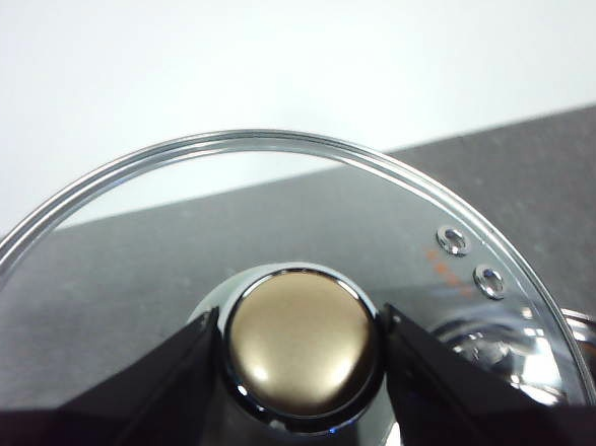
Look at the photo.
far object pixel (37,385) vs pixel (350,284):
pixel (37,385)
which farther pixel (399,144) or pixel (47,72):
pixel (399,144)
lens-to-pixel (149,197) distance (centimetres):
81.9
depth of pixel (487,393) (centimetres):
8.3
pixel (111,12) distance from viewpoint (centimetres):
64.6
